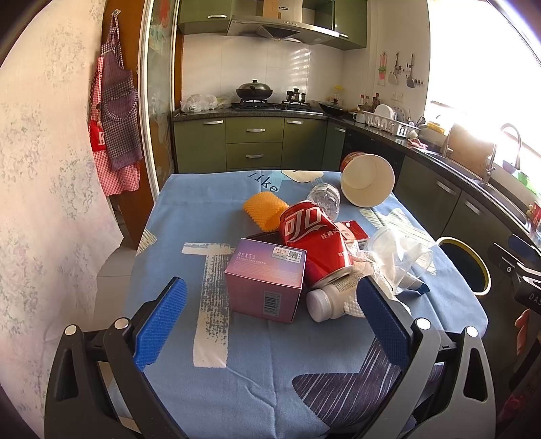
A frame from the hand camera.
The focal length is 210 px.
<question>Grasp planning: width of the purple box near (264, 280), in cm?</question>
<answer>7.6 cm</answer>
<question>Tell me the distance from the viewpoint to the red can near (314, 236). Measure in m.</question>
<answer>0.258 m</answer>
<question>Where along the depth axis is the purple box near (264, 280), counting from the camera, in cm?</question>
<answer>19.1 cm</answer>
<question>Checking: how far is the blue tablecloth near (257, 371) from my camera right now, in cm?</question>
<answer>17.8 cm</answer>
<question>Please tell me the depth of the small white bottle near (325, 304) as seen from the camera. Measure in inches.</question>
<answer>8.3 in</answer>
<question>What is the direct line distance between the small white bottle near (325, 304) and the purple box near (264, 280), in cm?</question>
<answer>7.8 cm</answer>
